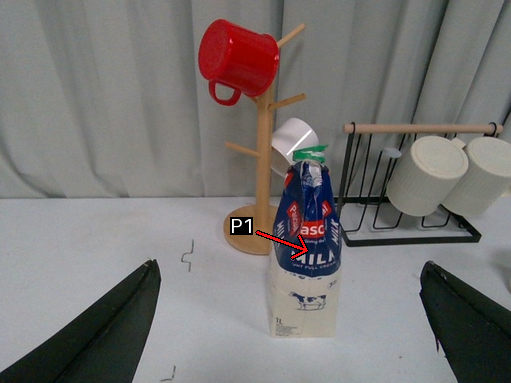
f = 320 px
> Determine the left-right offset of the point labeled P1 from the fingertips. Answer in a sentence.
The side-to-side move that centers the gripper on the point labeled P1 is 36 mm to the right.
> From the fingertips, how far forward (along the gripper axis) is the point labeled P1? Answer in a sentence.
The gripper's remaining advance to be level with the point labeled P1 is 140 mm.
